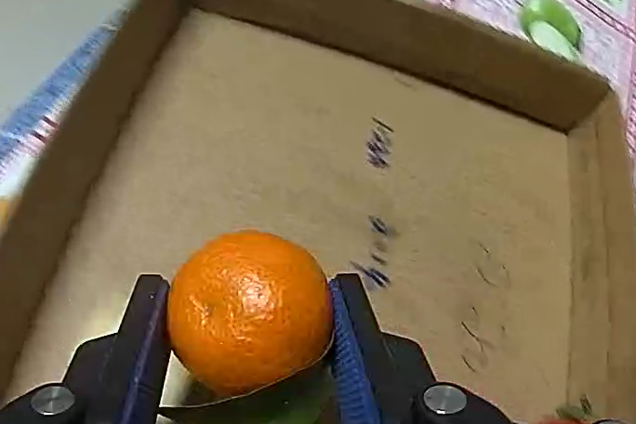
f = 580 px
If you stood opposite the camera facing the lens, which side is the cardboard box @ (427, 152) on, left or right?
left
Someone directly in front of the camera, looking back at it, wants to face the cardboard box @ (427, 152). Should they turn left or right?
left
